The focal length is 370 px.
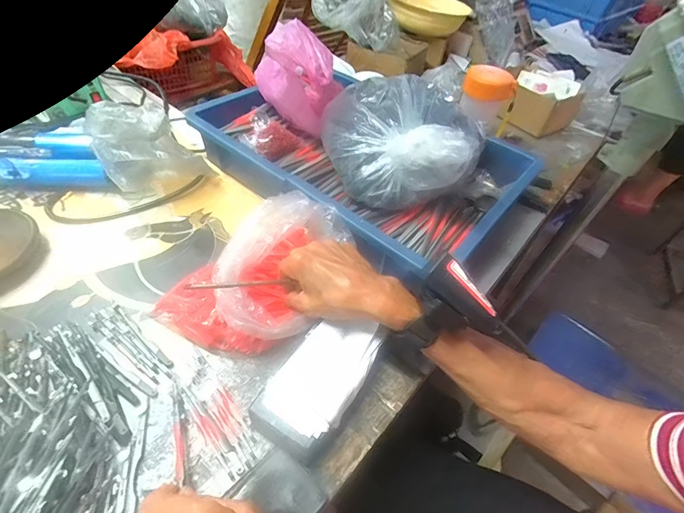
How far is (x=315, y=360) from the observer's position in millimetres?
324

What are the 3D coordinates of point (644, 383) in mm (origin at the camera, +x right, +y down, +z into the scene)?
(801, 337, 971)

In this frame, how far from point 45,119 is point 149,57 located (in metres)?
0.260

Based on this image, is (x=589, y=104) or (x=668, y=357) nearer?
(x=589, y=104)

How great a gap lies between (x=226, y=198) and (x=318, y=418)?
0.338 meters

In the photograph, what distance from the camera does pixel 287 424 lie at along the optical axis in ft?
0.934

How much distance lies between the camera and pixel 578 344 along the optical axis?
1008mm

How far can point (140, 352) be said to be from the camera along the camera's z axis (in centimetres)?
35.7

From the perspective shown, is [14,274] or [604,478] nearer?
[604,478]

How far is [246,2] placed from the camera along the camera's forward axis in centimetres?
126.6

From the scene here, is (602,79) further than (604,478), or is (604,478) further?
(602,79)

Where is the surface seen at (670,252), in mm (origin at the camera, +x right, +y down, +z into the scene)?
(1266, -14, 1414)

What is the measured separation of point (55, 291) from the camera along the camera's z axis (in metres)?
0.397

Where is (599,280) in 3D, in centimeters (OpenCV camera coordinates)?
(94.3, 8.8, 134.3)

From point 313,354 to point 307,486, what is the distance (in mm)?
101

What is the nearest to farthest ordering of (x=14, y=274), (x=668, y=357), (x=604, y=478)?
(x=604, y=478), (x=14, y=274), (x=668, y=357)

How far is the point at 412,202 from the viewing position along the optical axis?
16.46 inches

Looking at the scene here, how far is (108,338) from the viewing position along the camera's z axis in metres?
0.361

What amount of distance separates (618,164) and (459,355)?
0.545 meters

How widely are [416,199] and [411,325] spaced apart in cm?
16.6

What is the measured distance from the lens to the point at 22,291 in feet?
1.292

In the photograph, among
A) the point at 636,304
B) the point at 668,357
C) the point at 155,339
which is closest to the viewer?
the point at 155,339
